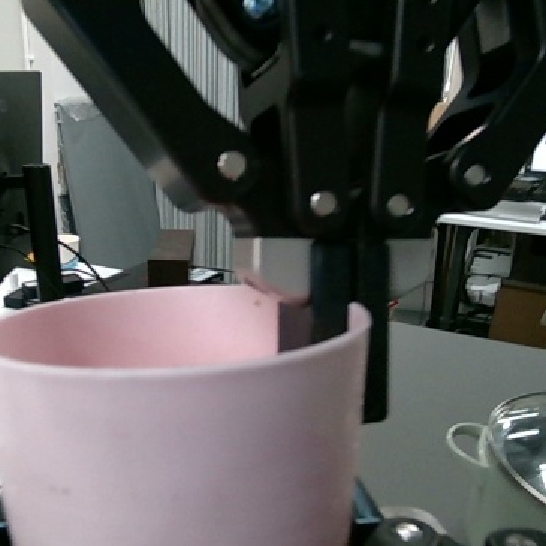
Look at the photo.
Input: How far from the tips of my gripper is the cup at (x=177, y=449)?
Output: roughly 87 mm
